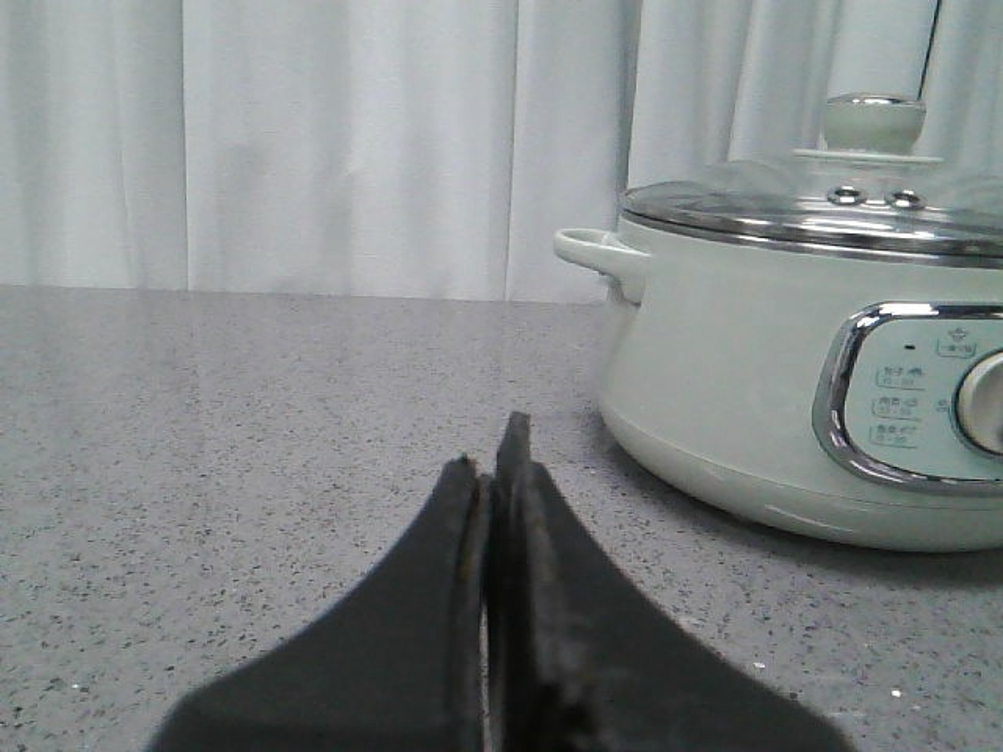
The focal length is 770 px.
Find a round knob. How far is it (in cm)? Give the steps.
Location: (980, 395)
Edge pixels: (979, 362), (979, 445)
Span in pixels = 445 − 362 = 83 px
Actual span ≈ 3.1 cm
Depth = focal length × actual span / span in pixels = 770 × 3.1 / 83 = 28.8 cm
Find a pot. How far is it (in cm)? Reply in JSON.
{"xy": [803, 372], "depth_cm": 30.2}
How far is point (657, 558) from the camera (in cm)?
32.2
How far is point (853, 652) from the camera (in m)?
0.268
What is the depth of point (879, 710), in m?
0.241
